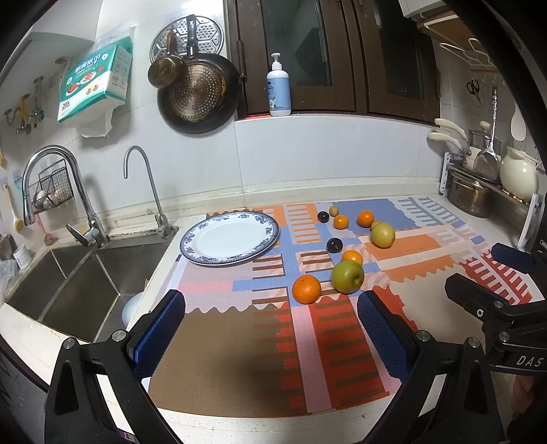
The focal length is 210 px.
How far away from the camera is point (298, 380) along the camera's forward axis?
18.6 cm

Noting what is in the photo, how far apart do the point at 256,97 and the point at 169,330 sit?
61.6 cm

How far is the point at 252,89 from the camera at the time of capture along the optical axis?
50.4 centimetres

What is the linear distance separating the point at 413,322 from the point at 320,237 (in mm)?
260

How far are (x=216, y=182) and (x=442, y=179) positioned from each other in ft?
2.563

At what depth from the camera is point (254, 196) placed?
1.931 ft

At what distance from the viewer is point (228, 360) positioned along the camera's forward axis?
214 millimetres

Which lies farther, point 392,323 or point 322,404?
point 322,404

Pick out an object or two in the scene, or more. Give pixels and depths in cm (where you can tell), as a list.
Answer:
- sink (85, 283)
- patterned mat (219, 345): 23.4 cm

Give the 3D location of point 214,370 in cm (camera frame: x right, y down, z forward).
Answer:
(-6.6, 16.3, 20.2)

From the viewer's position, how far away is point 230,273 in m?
0.359

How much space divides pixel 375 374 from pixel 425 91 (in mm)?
877

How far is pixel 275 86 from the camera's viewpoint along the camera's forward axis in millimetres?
454

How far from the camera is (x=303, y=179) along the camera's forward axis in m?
0.586

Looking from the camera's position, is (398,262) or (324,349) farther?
(398,262)

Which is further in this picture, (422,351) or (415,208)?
(415,208)

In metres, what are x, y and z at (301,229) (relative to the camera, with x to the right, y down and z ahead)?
(0.068, -0.007, 0.471)

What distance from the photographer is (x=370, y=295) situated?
9.9 centimetres
